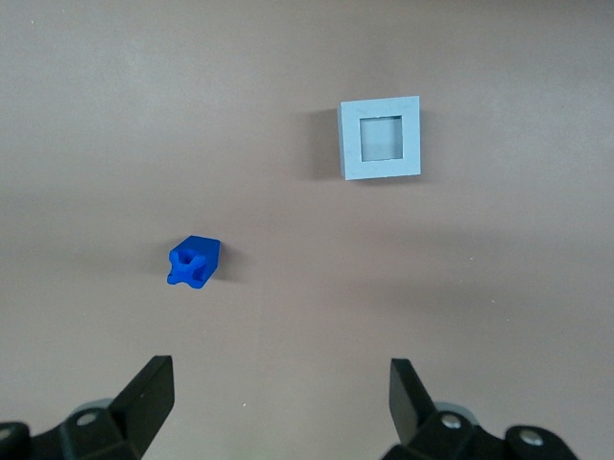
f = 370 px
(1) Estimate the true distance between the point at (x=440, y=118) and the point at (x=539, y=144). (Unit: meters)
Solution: Around 0.146 meters, point to point.
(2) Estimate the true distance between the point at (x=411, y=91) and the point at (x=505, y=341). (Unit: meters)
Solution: Around 0.408 meters, point to point.
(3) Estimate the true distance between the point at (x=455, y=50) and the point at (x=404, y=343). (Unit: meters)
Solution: Around 0.427 meters, point to point.
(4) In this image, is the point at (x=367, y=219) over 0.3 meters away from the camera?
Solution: Yep
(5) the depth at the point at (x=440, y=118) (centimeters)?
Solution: That's 50.2 centimeters.
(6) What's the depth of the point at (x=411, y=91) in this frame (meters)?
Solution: Close to 0.494 meters.
